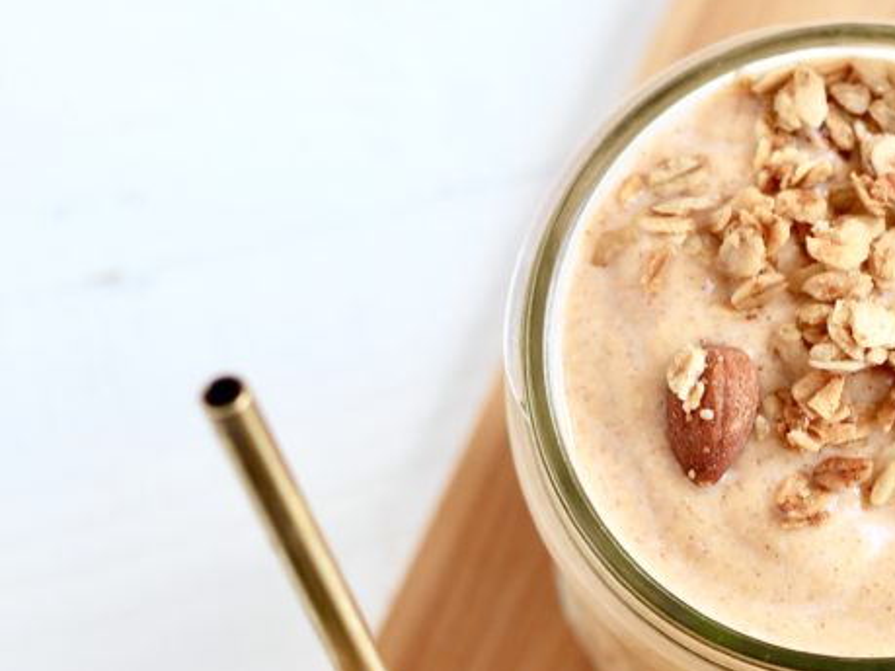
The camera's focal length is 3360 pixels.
[request] What's the spatial distance between the gold metal straw at (348, 638) and the point at (856, 529)? Answer in a sentence.
[reply] Going straight from the gold metal straw at (348, 638) to the point at (856, 529) covers 8.8 cm.
[request] What's the spatial distance between the point at (131, 515) and the whole almond at (716, 416)? Answer in a sentence.
[reply] Going straight from the point at (131, 515) to the whole almond at (716, 416) covers 15.4 cm.
[request] What's the spatial distance between the point at (634, 451) and the point at (369, 36)? Answer in a sentence.
[reply] Going straight from the point at (634, 451) to the point at (369, 36) covers 15.3 cm.
[request] What is the distance between the camera and the point at (131, 515)? Answer in a sentence.
[reply] Seen from the camera, the point at (131, 515) lies at a depth of 58.0 cm.
[request] What's the range from the camera to the whole almond at (716, 416)? Answer in a sentence.
[reply] The camera is separated from the whole almond at (716, 416) by 46.3 cm.
[request] Find the distance between the point at (369, 36) and the camera. Answer in a sentence.
[reply] From the look of it, the point at (369, 36) is 59.3 cm from the camera.
[request] What is the distance between the camera and the gold metal straw at (348, 638)? Answer in a sentence.
[reply] Relative to the camera, the gold metal straw at (348, 638) sits at a depth of 40.9 cm.
